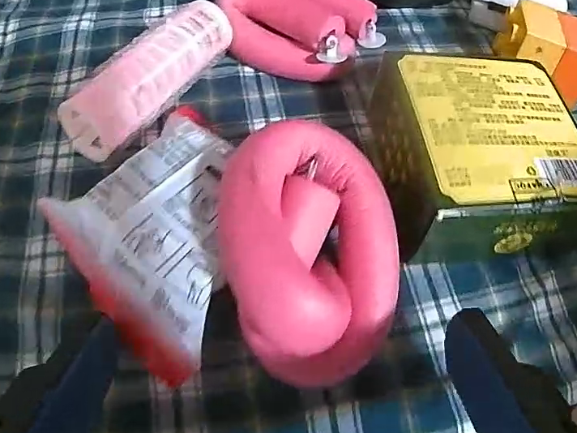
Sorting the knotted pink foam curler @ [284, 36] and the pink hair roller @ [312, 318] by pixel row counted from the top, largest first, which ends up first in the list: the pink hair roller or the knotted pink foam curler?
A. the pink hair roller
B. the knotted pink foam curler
A.

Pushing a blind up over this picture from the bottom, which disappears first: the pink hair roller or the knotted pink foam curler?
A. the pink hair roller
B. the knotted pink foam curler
A.

